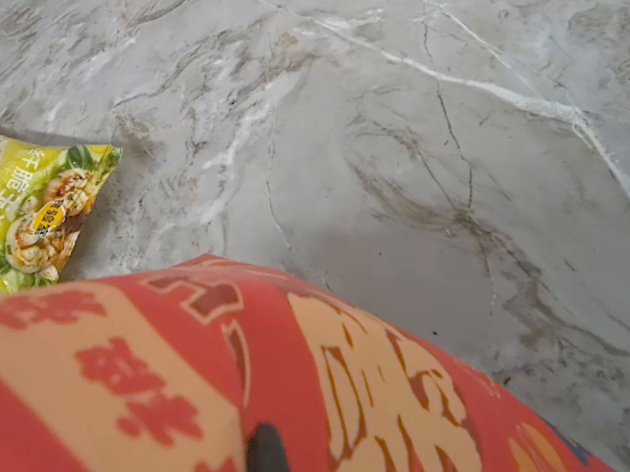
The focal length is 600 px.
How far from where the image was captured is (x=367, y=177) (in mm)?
418

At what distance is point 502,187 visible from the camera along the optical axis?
390 millimetres

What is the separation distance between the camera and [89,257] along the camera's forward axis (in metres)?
0.44

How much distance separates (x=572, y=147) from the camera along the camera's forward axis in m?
0.39

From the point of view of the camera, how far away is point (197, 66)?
1.695 feet

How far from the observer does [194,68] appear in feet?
1.69

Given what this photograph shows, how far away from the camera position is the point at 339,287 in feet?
1.26

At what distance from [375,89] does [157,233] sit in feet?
0.63

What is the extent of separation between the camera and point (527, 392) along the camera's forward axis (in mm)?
336

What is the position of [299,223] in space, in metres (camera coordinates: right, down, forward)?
(-0.013, -0.011, 0.413)

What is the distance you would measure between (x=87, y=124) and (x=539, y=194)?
1.215ft

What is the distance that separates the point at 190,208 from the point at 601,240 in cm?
26.4

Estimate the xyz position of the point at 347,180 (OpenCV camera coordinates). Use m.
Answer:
(0.020, -0.038, 0.421)

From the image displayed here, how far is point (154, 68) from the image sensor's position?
52.9cm

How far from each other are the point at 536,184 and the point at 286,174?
163 mm

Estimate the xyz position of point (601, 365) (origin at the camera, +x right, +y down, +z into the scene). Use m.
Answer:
(0.140, 0.056, 0.334)

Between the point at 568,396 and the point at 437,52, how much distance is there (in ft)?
0.79
